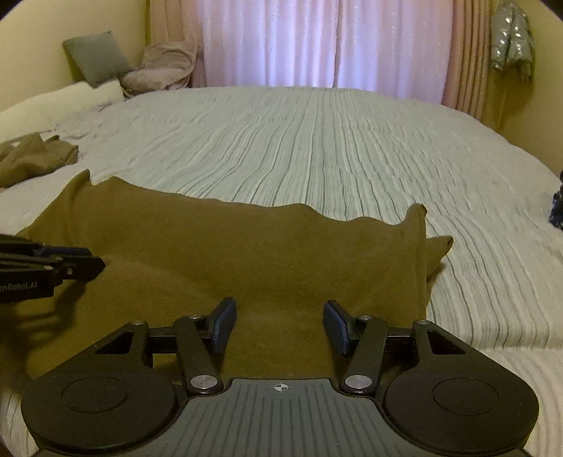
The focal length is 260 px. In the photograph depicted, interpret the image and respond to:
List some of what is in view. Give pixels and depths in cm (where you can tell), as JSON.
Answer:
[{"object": "silver jacket", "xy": [510, 35]}, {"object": "pink blanket", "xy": [162, 67], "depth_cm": 135.5}, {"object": "crumpled brown garment", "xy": [32, 158]}]

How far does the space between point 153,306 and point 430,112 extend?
113.7 centimetres

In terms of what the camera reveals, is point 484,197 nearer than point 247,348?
No

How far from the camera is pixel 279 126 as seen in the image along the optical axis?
55.2cm

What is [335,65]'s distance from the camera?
1.457 meters

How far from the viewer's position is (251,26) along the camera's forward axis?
1340 millimetres

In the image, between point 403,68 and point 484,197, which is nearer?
point 484,197

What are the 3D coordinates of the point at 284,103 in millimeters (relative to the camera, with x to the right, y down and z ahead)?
(9, -464, 778)

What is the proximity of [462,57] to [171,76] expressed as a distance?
6.509 ft

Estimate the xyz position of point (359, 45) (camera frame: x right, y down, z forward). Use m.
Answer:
(0.516, -1.336, 1.332)

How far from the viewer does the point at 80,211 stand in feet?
0.695

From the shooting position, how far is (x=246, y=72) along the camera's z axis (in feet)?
5.136

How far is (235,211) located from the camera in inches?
8.16

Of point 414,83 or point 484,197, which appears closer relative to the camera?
point 484,197

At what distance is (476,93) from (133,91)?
91.32 inches

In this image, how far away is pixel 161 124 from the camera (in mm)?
617

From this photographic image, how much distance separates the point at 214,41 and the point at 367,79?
1.116 metres

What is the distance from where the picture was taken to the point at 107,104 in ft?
3.398
